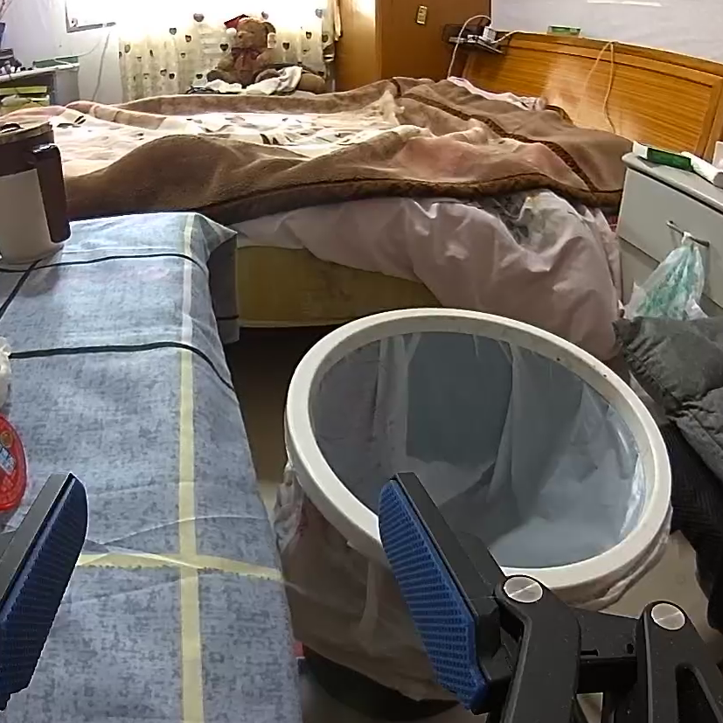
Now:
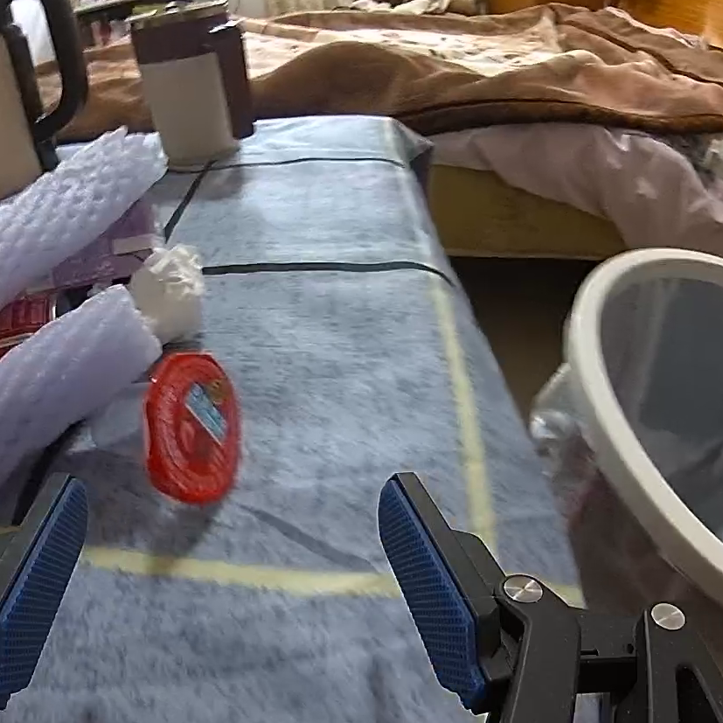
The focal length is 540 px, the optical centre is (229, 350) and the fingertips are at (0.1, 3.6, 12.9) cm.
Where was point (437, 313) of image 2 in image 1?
[180, 380]
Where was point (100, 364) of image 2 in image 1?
out of view
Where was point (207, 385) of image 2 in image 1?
out of view
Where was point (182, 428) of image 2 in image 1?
out of view
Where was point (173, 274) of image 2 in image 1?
out of view
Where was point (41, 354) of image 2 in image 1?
out of view
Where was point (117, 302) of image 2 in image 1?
out of view
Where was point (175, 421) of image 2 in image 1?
out of view
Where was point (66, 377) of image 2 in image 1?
out of view
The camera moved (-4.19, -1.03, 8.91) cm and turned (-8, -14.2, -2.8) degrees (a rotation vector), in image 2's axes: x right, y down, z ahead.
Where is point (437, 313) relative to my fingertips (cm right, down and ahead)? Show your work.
Match in image 1: (180, 380)
Lens distortion: too large to triangulate
Depth: about 22.7 cm
Right of the camera: about 9.3 cm
Down from the camera: about -1.6 cm
Offset = (right, down, depth) - fingertips = (9.3, -1.6, 22.7) - (0.1, 3.6, 12.9) = (9.2, -5.2, 9.8) cm
If I closed now, would that point be between the fingertips? no
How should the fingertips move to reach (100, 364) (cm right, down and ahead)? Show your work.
Match in image 1: out of view, so can't triangulate
Depth: about 16.3 cm
Right of the camera = (x - centre x) * depth / focal length = (100 - 229) * 16.3 / 540 = -3.9 cm
Down from the camera = (y - centre y) * depth / focal length = (364 - 350) * 16.3 / 540 = 0.4 cm
Offset = (right, down, depth) - fingertips = (-3.9, 0.4, 16.3) - (0.1, 3.6, 12.9) = (-4.0, -3.2, 3.4) cm
If I closed now, would that point be between the fingertips? no
